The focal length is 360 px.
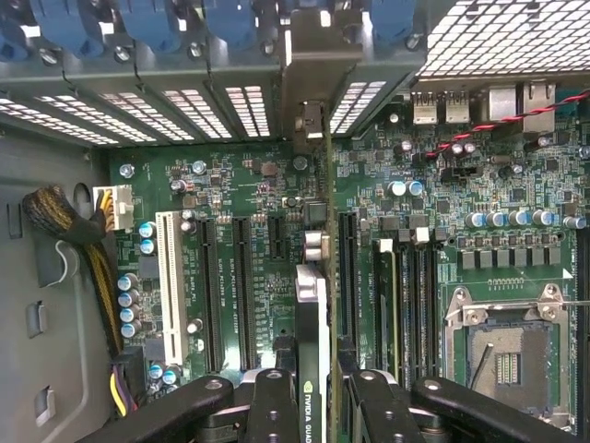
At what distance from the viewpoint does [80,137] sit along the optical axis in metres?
0.172

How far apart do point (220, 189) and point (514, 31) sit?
15.5 cm

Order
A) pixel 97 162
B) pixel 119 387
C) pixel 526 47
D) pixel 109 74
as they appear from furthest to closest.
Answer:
pixel 97 162, pixel 119 387, pixel 526 47, pixel 109 74

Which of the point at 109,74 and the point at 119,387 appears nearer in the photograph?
the point at 109,74

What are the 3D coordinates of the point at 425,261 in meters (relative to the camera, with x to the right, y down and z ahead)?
(0.077, 0.021, 0.211)

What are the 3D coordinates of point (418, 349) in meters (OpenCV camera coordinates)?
(0.074, 0.073, 0.215)

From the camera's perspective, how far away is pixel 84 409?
7.25 inches

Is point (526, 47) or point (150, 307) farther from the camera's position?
point (150, 307)

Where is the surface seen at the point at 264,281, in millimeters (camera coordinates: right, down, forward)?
(-18, 33, 213)

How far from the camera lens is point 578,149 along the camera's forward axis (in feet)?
0.703

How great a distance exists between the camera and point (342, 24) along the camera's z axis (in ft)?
0.326

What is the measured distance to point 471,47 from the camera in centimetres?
14.2

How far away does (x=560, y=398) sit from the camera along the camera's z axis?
8.66 inches

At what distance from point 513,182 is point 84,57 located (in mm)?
222

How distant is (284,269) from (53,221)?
0.117m

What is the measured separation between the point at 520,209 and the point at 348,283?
11.2cm

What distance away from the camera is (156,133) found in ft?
0.577

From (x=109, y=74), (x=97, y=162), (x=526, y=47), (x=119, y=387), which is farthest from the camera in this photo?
(x=97, y=162)

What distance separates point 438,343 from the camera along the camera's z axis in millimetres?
217

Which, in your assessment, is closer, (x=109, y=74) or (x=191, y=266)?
(x=109, y=74)

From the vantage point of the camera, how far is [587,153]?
21.3 cm

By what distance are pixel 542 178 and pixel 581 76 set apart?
58 mm

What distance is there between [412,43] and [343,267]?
13.3cm
